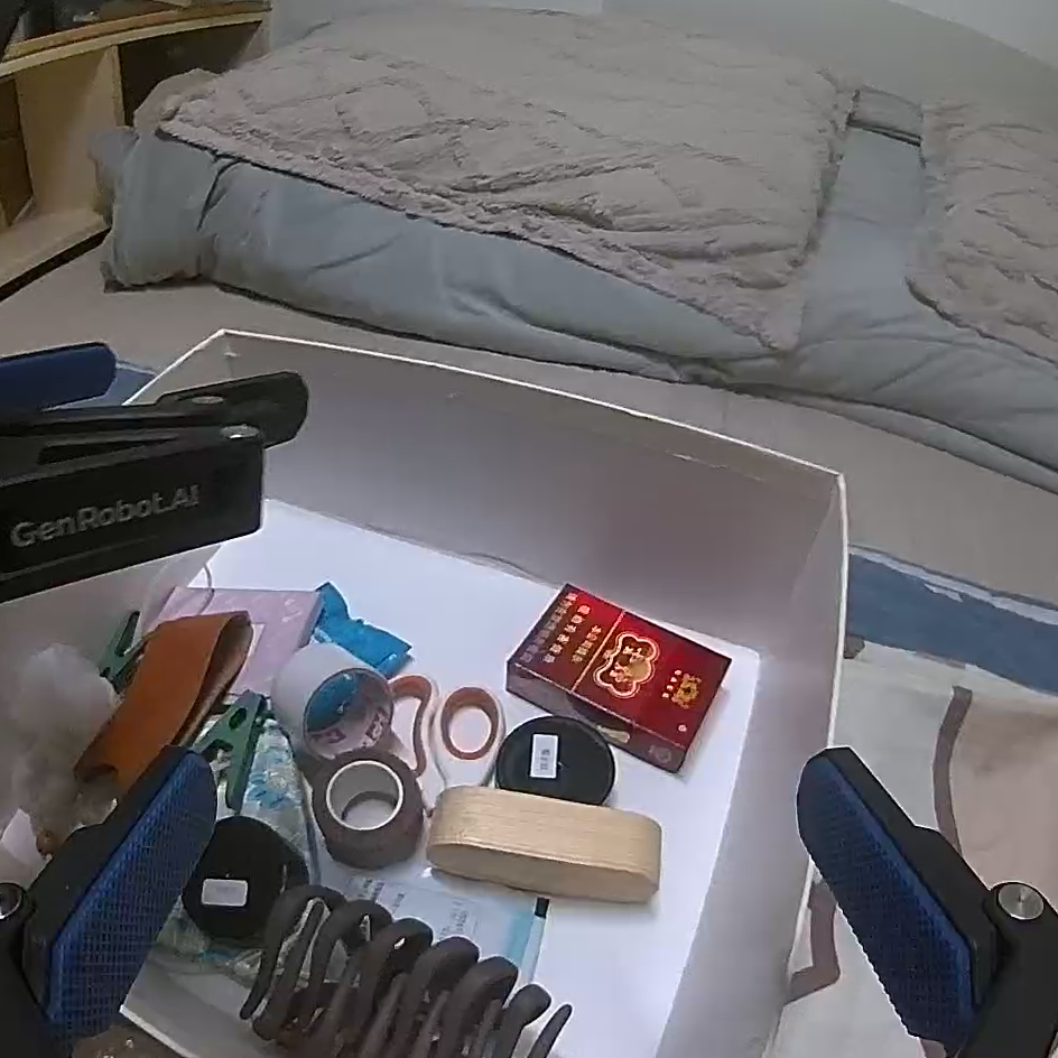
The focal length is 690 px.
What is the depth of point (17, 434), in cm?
10.5
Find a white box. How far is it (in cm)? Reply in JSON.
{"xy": [451, 494], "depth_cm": 34.2}
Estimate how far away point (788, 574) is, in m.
0.29
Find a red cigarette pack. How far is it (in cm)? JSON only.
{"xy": [594, 661], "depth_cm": 30.0}
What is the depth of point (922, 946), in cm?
6.5
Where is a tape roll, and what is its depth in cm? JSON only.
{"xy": [370, 777], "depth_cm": 25.1}
